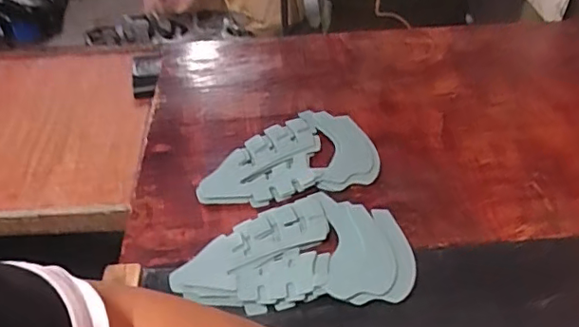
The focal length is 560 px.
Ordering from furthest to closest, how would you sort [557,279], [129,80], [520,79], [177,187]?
[129,80] > [520,79] > [177,187] > [557,279]

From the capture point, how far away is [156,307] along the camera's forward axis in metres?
0.325

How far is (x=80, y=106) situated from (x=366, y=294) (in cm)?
77.6

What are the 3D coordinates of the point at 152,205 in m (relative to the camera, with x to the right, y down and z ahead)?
(-0.150, 0.046, 0.610)

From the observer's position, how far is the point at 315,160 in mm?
638

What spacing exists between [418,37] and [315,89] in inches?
7.65

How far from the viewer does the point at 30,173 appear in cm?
100.2

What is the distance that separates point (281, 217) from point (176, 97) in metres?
0.267

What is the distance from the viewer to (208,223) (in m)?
0.578

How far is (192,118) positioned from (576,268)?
0.454m

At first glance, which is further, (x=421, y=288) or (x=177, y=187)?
(x=177, y=187)

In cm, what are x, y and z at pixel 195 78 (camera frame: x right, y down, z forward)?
(-13.5, -12.1, 79.7)

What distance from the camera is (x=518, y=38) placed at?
0.839 m

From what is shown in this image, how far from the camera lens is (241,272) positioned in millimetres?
520

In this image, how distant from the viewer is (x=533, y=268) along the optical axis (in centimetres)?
50.2

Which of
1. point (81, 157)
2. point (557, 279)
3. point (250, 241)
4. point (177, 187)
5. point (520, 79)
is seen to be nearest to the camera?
point (557, 279)

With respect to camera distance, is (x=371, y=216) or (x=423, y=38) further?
(x=423, y=38)

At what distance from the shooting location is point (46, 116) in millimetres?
1050

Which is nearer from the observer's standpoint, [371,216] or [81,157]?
[371,216]

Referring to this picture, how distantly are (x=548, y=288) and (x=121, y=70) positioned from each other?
0.978 metres

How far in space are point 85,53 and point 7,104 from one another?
223 millimetres

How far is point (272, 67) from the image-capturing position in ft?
2.596

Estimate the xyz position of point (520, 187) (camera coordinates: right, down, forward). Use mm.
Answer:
(247, 26, 596)
